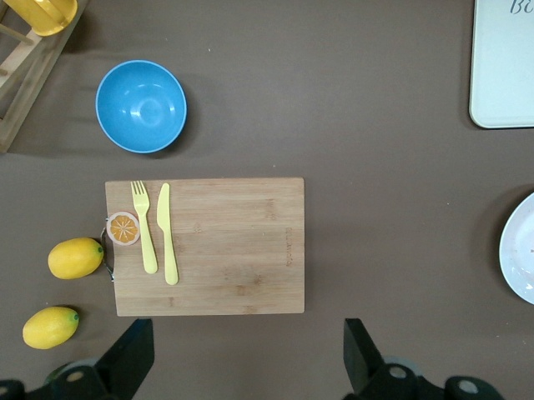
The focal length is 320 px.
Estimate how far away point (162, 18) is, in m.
0.511
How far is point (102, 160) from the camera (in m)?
0.540
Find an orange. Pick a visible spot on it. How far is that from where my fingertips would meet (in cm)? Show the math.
Where the fingertips would meet: pixel (249, 325), depth ≈ 16.4 cm
Orange: pixel (123, 225), depth ≈ 54.0 cm
Ahead = object depth − fingertip depth = 54.0 − 16.4 = 37.6 cm
Right of the fingertips ≈ -23.6 cm
Down from the fingertips ≈ -2.6 cm
Distance = √(ahead² + right² + down²) = √(37.6² + (-23.6)² + (-2.6)²) = 44.5 cm
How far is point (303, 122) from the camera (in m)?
0.537
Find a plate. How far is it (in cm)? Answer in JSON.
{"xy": [516, 249], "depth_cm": 56.4}
